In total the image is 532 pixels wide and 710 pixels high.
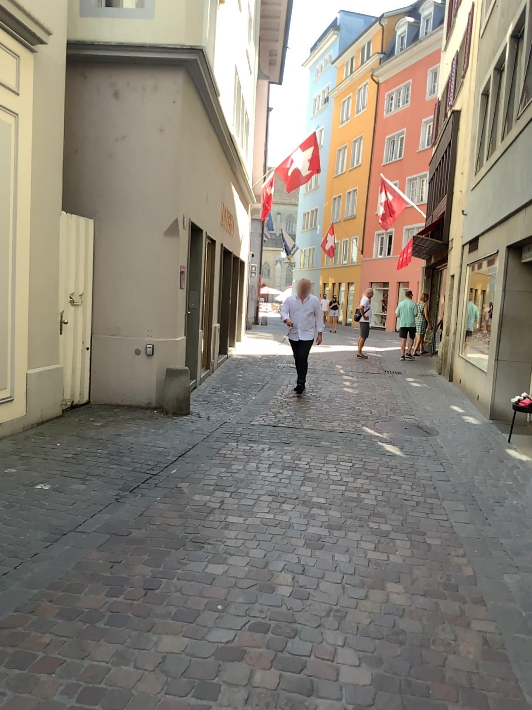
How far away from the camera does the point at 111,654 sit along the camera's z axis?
226 centimetres

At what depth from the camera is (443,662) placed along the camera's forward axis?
7.71 ft

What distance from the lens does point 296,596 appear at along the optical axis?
2775 millimetres

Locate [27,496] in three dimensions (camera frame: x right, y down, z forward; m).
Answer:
(-1.58, 0.95, 3.89)

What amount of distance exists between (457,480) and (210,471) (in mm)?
2039

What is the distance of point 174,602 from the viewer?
8.73ft

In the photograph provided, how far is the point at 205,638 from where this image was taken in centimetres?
239

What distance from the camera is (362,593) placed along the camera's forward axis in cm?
286

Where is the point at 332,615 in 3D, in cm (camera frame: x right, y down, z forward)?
(29, 117, 263)

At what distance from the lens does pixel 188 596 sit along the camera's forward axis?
2719mm

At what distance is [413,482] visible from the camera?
4.73 meters

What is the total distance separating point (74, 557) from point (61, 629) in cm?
69

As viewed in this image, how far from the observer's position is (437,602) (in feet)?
9.33

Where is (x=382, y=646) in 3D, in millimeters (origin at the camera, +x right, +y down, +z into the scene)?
(475, 1207, 2430)
